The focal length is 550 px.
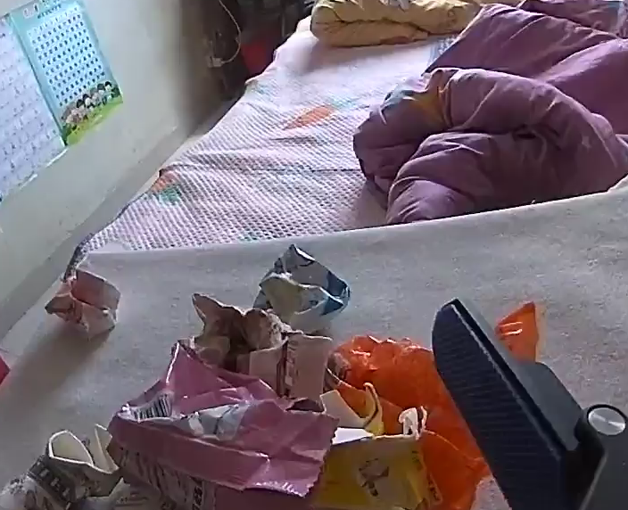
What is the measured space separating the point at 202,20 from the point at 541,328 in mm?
2851

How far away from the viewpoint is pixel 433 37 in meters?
1.654

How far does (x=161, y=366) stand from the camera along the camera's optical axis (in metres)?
0.381

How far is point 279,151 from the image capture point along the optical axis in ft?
4.282

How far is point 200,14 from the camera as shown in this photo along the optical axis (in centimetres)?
272.3

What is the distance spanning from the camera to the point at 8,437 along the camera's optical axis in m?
0.342

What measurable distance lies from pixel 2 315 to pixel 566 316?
1.880m

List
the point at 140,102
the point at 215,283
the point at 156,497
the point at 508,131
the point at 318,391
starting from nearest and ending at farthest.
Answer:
the point at 156,497, the point at 318,391, the point at 215,283, the point at 508,131, the point at 140,102

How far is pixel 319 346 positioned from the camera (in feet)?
0.921

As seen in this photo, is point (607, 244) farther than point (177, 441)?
Yes

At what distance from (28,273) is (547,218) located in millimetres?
1877

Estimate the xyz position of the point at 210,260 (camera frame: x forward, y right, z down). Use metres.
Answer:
(0.466, -0.088, 0.006)

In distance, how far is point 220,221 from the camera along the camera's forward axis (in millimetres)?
1116

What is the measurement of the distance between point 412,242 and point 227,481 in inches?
11.12

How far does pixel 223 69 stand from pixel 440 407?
286.9cm

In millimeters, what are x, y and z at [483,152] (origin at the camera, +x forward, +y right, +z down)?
(809, 265, -148)

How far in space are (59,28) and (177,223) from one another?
1.285 m

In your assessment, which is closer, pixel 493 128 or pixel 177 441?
pixel 177 441

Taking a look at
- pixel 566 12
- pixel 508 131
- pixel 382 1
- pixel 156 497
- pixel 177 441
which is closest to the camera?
pixel 177 441

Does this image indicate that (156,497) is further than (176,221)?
No

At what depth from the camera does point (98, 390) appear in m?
0.370

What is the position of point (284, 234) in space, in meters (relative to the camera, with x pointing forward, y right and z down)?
(1.052, -0.057, -0.038)

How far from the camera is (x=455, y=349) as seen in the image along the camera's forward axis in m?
0.110
